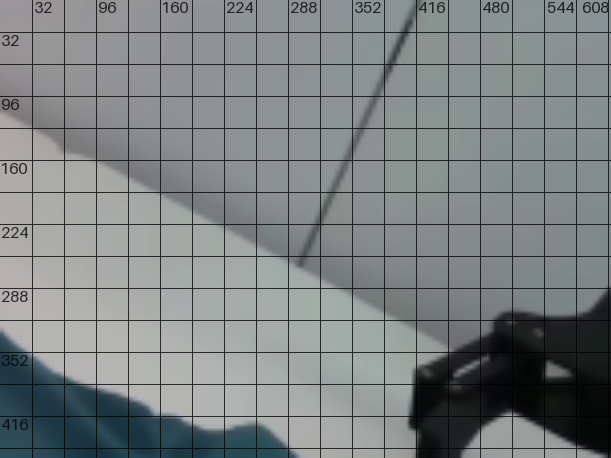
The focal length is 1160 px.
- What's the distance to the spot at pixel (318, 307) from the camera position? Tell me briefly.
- I'd estimate 806 mm.
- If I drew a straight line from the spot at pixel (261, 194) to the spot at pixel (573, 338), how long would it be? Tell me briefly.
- They're about 539 mm apart.
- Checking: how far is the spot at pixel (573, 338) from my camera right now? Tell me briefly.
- 395 mm from the camera.
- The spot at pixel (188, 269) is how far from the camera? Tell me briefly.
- About 766 mm.
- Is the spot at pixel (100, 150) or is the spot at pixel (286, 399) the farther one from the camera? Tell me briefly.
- The spot at pixel (100, 150) lies farther out.
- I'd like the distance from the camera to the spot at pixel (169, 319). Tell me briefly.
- It's 671 mm away.
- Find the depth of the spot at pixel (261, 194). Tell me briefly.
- 915 mm, roughly.
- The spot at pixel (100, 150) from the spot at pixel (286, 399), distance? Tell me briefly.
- About 386 mm.
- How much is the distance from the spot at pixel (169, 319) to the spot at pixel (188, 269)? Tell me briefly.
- They're about 98 mm apart.
